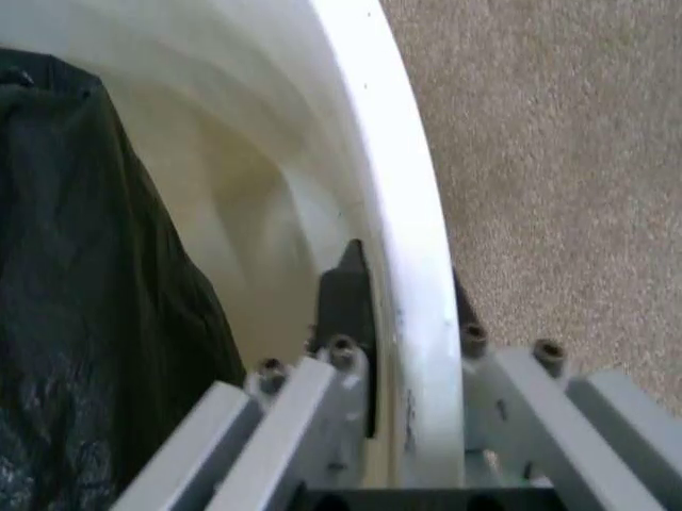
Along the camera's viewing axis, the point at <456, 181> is 12.5 inches out.
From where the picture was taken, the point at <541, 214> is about 12.0 inches away.
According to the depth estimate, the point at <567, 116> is 12.0 inches from the camera.
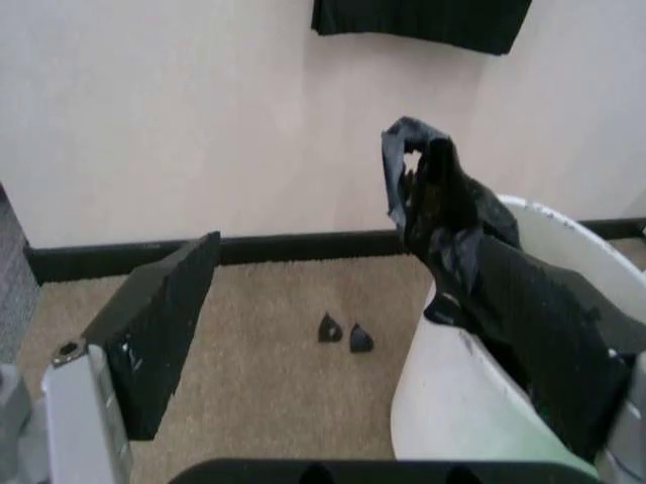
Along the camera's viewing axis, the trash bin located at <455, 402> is 13.1 inches out.
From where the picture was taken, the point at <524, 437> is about 10.8 inches away.
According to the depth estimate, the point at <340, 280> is 26.7 inches from the camera.
